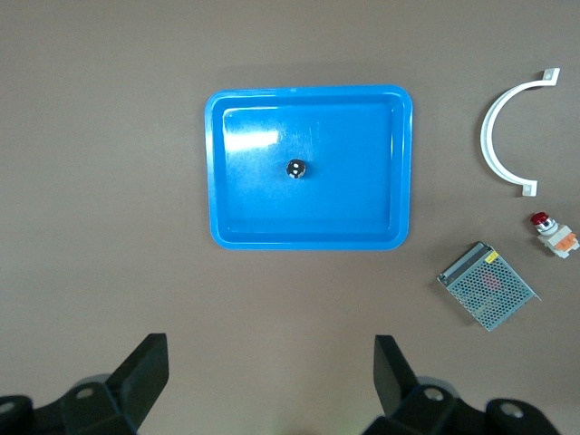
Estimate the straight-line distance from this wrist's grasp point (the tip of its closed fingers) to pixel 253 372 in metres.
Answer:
0.567

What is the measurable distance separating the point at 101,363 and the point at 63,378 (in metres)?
0.090

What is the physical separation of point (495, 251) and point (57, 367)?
85.5cm

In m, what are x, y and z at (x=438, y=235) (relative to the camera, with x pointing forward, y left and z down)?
(0.609, -0.253, 0.024)

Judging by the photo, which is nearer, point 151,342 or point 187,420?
point 151,342

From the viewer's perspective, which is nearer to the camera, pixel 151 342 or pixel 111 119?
pixel 151 342

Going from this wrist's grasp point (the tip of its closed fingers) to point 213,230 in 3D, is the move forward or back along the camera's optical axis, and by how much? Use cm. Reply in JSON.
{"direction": "forward", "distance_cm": 44.5}

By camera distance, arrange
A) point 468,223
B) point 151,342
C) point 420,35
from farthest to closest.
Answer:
point 468,223, point 420,35, point 151,342

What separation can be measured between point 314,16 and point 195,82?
0.224 m

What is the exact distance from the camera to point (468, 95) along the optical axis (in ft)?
1.863

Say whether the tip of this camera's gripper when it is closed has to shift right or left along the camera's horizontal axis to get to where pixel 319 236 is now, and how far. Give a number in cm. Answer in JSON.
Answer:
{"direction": "right", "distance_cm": 5.7}

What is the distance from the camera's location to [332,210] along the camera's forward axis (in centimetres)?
61.4

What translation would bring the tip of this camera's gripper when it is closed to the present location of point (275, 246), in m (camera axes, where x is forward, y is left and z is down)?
(0.442, 0.020, -0.020)

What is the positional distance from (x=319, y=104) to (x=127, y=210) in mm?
393

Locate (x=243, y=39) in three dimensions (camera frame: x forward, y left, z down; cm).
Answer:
(57.7, 8.2, -30.1)

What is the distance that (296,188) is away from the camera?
0.612 m

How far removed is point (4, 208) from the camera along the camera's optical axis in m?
0.656

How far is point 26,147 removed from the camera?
63.3 cm

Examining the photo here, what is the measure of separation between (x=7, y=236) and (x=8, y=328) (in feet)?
0.627

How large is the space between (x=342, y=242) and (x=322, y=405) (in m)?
0.333

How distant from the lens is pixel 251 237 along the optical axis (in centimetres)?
61.9

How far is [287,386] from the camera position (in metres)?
0.678

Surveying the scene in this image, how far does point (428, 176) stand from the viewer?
0.593 metres

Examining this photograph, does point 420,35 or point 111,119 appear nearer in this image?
point 420,35

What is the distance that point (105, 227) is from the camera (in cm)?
64.9

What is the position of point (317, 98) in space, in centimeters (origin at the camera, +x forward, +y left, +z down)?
(56.5, -4.0, -19.8)

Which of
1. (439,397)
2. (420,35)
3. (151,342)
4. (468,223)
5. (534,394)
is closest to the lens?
(439,397)
